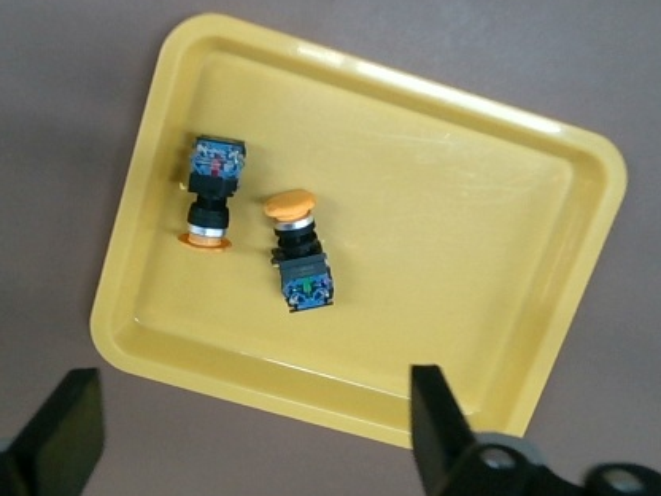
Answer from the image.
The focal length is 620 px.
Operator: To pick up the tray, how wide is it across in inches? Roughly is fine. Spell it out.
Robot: Thirteen inches
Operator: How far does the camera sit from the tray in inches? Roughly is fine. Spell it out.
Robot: Eighteen inches
